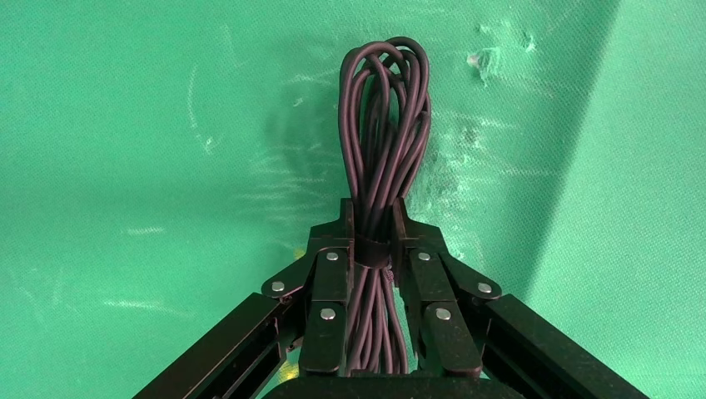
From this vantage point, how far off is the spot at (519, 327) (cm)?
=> It's 9.1 centimetres away.
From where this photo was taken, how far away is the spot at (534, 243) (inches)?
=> Approximately 7.0 inches.
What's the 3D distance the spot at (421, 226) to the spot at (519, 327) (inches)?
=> About 2.3 inches apart.
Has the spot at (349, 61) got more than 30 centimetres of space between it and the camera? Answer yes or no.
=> no
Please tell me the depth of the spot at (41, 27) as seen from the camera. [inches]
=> Around 6.7 inches.
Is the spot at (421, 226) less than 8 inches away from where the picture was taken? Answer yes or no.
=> yes
